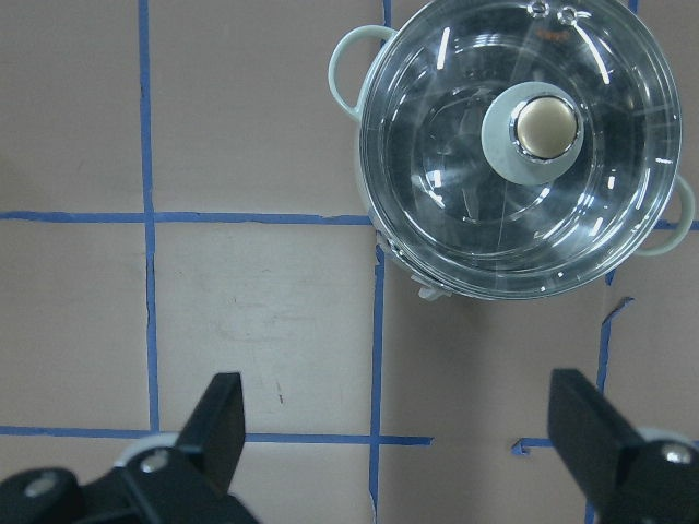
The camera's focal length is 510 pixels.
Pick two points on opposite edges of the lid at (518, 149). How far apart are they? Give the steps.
Physical size ≈ 23.4 cm
Edges: (359, 149), (678, 149)
Apparent size = 678 - 359 = 319 px
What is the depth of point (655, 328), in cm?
53.1
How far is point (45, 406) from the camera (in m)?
0.548
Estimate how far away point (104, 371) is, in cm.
54.3
